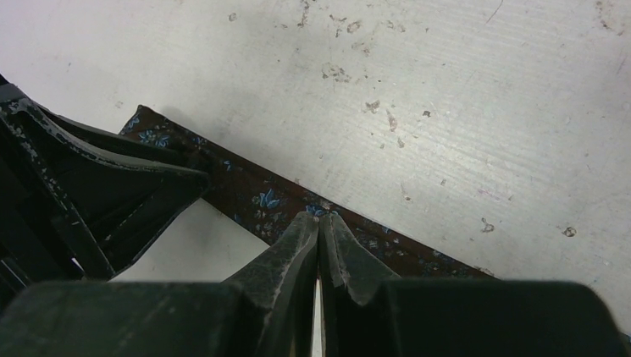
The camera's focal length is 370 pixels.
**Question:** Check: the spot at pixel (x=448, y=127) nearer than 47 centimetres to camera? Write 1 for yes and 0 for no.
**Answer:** 1

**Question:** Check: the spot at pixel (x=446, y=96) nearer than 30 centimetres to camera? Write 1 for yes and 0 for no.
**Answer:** 1

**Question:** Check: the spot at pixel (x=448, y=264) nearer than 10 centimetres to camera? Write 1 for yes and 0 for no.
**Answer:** 0

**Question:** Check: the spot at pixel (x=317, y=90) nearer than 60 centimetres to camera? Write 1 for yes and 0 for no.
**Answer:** 1

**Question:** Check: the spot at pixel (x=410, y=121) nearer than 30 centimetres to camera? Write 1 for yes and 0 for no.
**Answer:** 1

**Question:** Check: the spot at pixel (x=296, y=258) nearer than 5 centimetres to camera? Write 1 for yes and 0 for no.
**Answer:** 0

